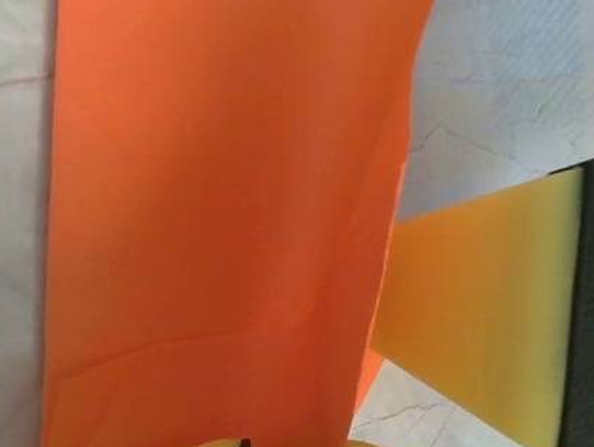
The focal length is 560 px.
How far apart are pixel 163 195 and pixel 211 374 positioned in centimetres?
3.3

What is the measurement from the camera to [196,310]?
0.098 metres

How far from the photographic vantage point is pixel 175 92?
0.095 m

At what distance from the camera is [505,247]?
70 millimetres

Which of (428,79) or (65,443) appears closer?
(65,443)

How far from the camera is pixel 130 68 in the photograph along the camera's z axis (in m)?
0.089

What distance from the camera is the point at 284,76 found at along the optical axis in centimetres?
11.3

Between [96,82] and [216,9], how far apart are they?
0.095 feet

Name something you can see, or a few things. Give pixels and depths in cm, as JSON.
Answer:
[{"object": "paper", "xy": [219, 196], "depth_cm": 10.2}]

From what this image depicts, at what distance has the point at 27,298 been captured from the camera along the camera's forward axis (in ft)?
0.247

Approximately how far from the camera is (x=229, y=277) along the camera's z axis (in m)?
0.103

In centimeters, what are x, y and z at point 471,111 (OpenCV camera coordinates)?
(5.7, -3.7, 18.7)

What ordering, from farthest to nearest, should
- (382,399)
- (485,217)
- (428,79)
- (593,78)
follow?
1. (593,78)
2. (428,79)
3. (382,399)
4. (485,217)

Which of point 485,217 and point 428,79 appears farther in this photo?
point 428,79

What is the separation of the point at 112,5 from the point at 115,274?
0.135 feet

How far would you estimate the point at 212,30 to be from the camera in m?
0.101

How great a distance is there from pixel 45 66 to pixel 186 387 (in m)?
0.055

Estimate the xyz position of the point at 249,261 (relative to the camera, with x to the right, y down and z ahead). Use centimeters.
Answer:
(-0.9, 0.7, 10.6)
